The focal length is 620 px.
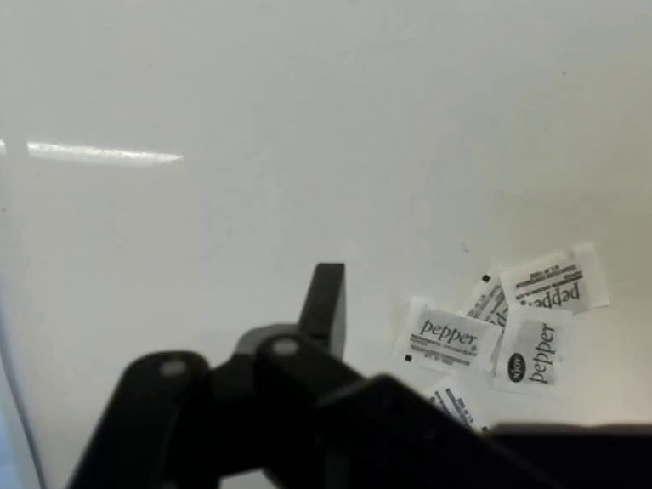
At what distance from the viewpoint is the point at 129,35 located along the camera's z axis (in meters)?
0.228

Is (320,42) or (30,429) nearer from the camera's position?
(320,42)

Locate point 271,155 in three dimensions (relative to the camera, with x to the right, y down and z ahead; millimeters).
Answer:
(-20, -33, 233)

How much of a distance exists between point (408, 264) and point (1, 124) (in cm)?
15.7

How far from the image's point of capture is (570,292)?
0.770ft

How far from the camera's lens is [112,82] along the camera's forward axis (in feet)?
0.762

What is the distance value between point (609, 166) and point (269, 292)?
0.138 m

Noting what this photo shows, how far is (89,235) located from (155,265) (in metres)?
0.026

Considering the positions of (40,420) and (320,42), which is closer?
(320,42)

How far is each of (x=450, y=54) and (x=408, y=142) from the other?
3.5 centimetres

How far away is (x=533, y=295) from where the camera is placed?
236mm

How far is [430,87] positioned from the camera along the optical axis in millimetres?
223

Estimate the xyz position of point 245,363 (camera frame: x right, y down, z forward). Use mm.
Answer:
(-15, 22, 119)

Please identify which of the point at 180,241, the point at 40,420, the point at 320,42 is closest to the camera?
the point at 320,42

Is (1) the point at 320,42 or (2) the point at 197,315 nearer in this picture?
(1) the point at 320,42

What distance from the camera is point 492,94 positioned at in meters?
0.221

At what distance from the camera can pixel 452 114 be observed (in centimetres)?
22.4

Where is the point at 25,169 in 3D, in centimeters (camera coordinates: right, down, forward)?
(-10.9, -2.8, 24.2)

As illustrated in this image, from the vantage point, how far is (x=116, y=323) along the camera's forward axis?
0.828ft

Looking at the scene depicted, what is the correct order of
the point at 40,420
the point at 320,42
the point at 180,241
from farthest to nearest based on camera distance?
the point at 40,420
the point at 180,241
the point at 320,42

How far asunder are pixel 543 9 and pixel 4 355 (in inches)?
9.54

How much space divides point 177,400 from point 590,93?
0.185m

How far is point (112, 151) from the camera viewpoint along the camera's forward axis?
9.36 inches
